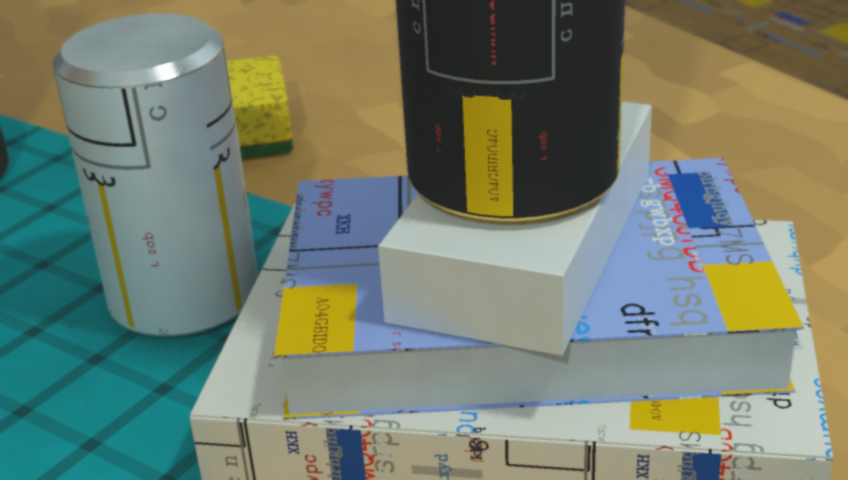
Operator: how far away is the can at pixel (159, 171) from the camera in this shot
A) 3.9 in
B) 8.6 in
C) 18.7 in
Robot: C
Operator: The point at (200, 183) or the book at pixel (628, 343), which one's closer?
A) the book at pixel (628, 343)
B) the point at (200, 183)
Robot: A
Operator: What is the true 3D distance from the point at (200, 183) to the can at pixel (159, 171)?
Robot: 0.7 in
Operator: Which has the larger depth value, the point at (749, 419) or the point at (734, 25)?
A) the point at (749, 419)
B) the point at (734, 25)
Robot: B
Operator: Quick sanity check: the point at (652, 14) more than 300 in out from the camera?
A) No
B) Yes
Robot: A
